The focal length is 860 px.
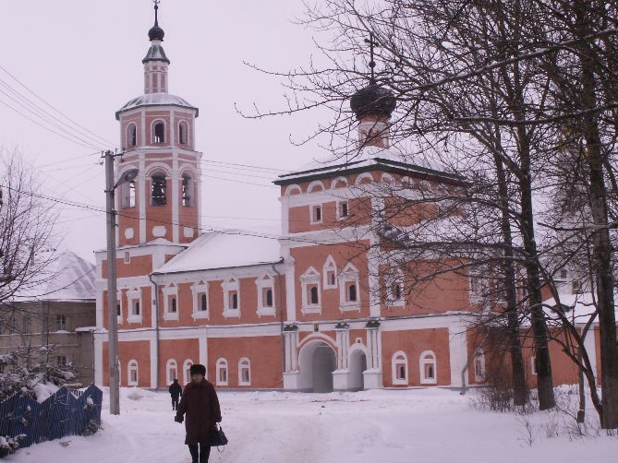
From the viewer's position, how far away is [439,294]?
124ft

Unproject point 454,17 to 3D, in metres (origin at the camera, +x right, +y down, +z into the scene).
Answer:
(1.17, -1.73, 6.91)

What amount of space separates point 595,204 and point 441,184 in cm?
528

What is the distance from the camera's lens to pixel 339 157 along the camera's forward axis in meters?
9.10

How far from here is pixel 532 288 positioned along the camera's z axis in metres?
12.7

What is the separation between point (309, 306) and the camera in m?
41.2

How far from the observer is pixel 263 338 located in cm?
4295

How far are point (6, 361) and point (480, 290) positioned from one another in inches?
311

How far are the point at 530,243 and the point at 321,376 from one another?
29.8 metres

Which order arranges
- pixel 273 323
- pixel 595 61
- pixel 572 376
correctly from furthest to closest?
pixel 273 323
pixel 572 376
pixel 595 61

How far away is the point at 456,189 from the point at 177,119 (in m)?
35.5

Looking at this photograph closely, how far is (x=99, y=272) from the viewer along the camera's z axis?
5015 cm

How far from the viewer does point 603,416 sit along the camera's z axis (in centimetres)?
1150

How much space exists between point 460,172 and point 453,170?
0.64ft

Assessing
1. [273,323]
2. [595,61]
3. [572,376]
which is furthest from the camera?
[273,323]

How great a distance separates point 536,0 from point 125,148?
45.1 metres

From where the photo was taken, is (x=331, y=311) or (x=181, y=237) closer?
(x=331, y=311)

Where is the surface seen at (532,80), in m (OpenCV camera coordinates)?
(2.49, -1.69, 9.55)

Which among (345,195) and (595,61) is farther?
(345,195)

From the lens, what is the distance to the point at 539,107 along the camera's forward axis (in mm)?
7978

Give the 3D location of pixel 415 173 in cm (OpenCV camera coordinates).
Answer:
(207, -112, 1667)

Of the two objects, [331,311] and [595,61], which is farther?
[331,311]

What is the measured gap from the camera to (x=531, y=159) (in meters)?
9.89
